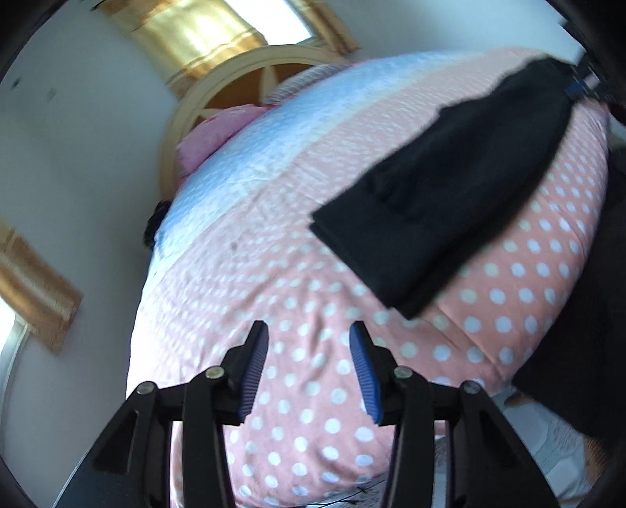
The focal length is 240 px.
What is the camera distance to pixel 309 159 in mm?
379

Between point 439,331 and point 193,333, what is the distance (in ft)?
0.798

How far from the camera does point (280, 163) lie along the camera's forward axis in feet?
1.445

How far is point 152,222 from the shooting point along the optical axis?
136.2 cm

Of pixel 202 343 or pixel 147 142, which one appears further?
pixel 147 142

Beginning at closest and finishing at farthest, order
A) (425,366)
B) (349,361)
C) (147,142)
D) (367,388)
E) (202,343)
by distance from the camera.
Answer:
(367,388) < (425,366) < (349,361) < (202,343) < (147,142)

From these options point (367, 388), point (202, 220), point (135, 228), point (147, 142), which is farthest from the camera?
point (135, 228)

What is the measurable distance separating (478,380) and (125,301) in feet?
5.490

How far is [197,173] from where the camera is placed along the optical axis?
1.117 m

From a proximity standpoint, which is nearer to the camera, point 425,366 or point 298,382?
point 425,366

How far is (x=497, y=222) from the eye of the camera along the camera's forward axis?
131mm

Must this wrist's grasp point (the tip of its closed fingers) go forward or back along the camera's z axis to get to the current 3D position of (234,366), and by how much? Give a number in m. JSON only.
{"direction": "back", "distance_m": 0.051}

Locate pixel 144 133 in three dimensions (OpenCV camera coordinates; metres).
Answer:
(-1.267, -1.050, 1.340)

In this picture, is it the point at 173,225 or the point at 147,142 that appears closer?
the point at 173,225

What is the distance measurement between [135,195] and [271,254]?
1.980 m

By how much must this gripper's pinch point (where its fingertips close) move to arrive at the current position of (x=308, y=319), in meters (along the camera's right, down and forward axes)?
(0.002, 0.005, 0.049)

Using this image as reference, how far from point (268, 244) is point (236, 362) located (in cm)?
19.8

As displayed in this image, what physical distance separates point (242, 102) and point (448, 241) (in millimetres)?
1935

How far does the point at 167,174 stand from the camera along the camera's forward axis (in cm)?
155.0

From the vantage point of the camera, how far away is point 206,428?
50 millimetres

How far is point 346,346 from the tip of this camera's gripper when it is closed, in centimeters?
3.7

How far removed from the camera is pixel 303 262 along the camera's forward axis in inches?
8.68

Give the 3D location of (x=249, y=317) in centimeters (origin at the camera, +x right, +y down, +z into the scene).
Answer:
(-5.3, 4.6, 21.3)

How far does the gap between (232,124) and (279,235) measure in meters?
1.312

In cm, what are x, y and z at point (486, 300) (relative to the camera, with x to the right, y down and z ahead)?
(10.8, 2.0, 11.3)

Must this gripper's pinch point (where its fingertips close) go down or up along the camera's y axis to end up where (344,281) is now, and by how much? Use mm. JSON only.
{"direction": "up", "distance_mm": 23}

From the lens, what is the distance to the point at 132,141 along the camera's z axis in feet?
4.348
